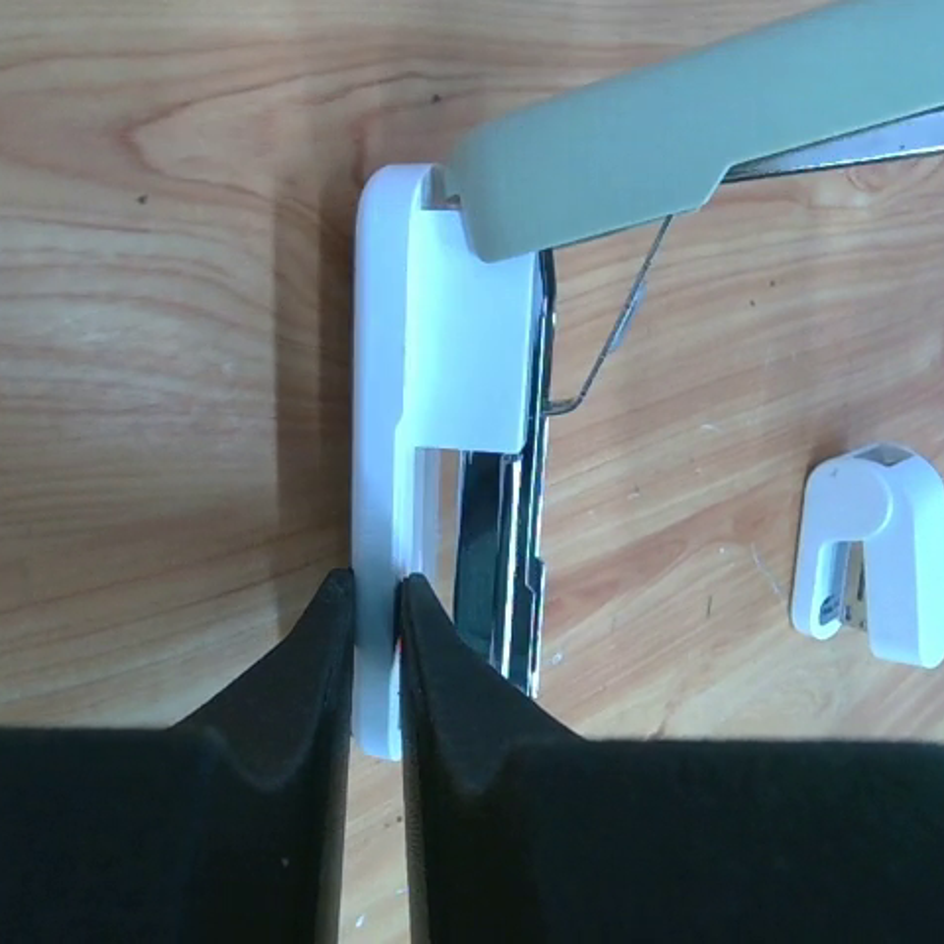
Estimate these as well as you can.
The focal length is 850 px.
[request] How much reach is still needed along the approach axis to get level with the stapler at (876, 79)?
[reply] around 23 mm
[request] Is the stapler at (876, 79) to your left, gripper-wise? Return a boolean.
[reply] false
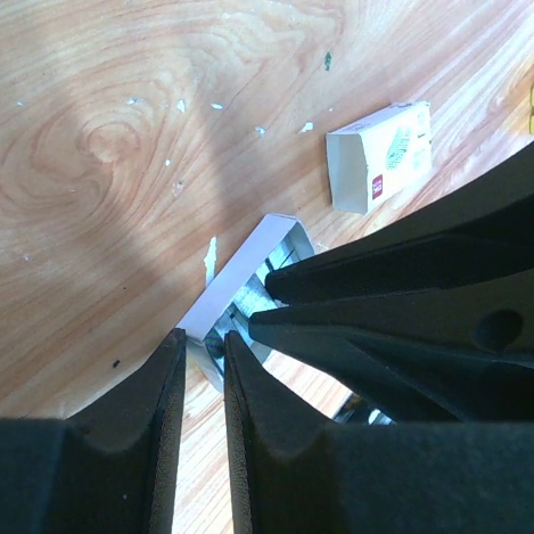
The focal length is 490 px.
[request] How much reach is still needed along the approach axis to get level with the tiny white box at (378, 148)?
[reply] around 75 mm
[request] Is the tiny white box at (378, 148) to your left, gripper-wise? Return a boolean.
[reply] false
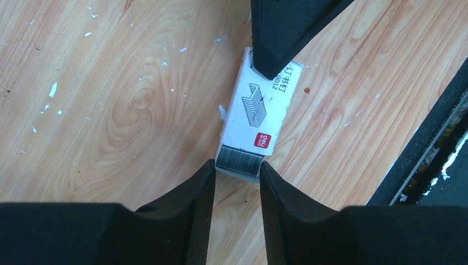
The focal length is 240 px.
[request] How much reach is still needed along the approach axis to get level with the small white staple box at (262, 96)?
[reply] around 17 mm
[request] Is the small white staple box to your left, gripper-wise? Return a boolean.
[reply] false
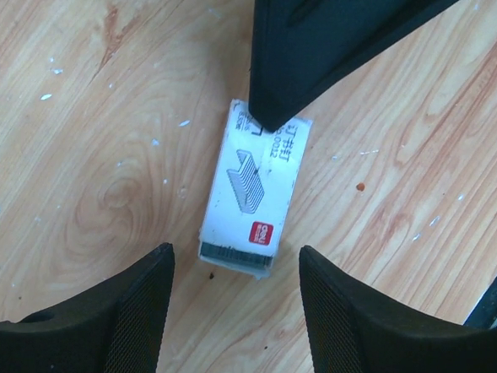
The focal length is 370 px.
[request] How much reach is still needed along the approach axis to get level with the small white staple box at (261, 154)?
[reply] around 20 mm
